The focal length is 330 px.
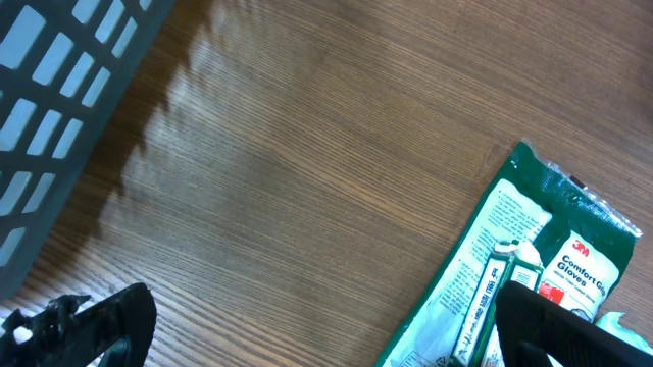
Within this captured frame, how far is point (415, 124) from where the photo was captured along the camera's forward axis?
0.928 ft

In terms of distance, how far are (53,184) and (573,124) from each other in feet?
1.391

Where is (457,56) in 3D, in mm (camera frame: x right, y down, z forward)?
(115, -114, 292)

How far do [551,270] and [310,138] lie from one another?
0.222m

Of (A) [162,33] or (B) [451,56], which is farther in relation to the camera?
(B) [451,56]

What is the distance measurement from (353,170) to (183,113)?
14.5 cm

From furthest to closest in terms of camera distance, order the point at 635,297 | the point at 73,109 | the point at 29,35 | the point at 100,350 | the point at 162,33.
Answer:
the point at 635,297, the point at 162,33, the point at 73,109, the point at 29,35, the point at 100,350

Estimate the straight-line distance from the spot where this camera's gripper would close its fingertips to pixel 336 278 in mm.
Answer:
176

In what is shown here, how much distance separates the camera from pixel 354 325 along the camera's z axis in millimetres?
264

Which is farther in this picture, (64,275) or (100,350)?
(64,275)

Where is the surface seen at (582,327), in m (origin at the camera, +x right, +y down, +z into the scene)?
(0.051, 0.029, 0.066)

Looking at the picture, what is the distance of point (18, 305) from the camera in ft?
0.792

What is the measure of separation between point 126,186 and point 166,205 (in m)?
0.035

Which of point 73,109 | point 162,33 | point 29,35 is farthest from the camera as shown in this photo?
point 162,33

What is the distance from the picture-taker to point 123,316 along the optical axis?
0.078 metres

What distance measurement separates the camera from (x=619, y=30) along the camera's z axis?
31.2 cm

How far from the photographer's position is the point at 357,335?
0.865ft

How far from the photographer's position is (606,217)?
0.278 m

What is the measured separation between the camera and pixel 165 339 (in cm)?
25.0

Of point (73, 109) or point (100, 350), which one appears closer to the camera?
point (100, 350)

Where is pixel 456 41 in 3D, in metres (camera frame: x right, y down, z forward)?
(0.114, -0.128, 0.294)

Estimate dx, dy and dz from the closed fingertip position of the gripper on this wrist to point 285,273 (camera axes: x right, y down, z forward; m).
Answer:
(-0.033, 0.037, 0.167)

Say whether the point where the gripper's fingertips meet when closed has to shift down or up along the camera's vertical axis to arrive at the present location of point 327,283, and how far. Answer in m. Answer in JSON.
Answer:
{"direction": "down", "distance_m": 0.046}

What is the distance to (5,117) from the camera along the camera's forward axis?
0.167 meters

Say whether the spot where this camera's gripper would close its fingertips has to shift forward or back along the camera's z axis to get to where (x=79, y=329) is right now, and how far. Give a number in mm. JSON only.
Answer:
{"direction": "back", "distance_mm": 27}

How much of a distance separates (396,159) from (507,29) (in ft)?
0.535

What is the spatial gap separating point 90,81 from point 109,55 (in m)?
0.022
